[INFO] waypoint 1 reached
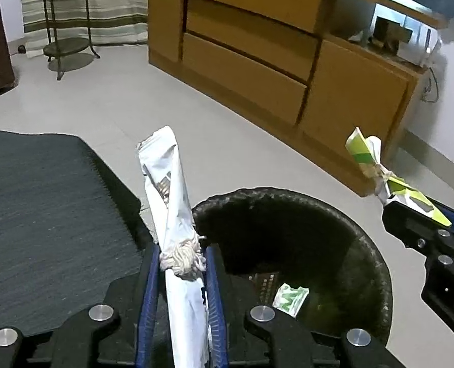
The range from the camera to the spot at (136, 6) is 171 cm.
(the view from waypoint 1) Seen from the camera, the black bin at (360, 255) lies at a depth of 30 cm.
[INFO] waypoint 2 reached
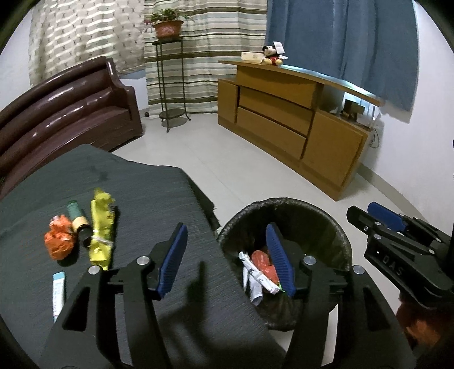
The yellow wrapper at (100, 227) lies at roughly 14 cm from the camera.
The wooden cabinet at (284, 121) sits 108 cm from the camera.
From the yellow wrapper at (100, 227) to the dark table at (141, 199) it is 7 cm.
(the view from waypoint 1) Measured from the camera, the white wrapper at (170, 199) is 13 cm away.
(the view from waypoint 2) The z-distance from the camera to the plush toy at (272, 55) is 104 cm.
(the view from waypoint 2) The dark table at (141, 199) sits 20 cm from the camera.
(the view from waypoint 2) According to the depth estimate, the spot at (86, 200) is 19 cm from the camera.
